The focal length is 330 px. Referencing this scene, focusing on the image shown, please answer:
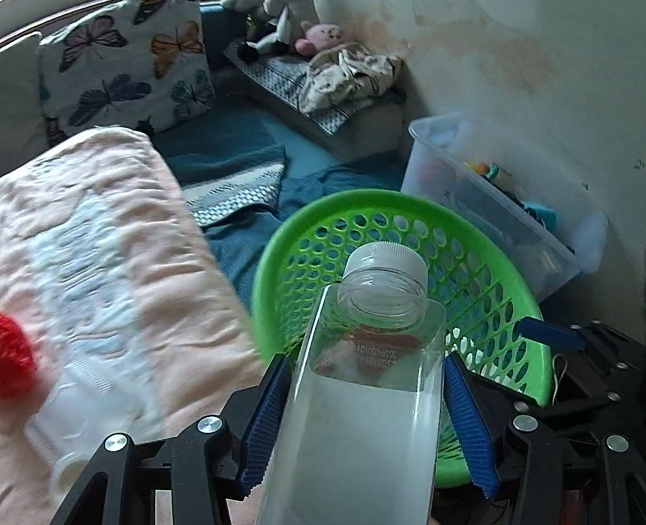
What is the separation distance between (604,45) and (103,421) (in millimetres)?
965

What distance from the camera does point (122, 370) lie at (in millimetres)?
189

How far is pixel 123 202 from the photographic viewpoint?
281mm

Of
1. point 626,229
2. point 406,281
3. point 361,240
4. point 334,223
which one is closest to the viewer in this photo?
point 406,281

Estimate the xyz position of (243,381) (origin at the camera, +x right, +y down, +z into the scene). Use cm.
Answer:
(-5.2, 7.4, 19.7)

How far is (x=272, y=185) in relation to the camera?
0.76 meters

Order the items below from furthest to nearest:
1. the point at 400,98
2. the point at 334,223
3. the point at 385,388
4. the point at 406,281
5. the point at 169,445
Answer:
the point at 400,98 → the point at 334,223 → the point at 406,281 → the point at 385,388 → the point at 169,445

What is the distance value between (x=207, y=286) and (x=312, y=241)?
4.14 inches

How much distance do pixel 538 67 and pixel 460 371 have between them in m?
0.81

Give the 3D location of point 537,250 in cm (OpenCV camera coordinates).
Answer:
(37.3, -2.4, 49.7)

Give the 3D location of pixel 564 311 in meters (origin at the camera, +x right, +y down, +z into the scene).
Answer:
(0.659, 0.130, 0.735)

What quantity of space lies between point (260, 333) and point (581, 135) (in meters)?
0.80

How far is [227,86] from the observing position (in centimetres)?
107.9

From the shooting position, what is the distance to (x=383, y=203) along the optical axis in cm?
33.0

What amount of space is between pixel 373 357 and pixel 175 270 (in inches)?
7.50

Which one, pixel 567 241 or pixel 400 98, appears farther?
pixel 400 98

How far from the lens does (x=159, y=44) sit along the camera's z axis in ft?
2.53

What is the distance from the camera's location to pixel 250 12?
3.158 feet

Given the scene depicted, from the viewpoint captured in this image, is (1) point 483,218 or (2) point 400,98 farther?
(2) point 400,98

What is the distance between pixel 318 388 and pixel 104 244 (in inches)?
9.74

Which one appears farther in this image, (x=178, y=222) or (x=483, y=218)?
(x=483, y=218)

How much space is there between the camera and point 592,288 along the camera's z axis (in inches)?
26.30

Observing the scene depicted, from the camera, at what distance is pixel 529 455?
0.185 ft
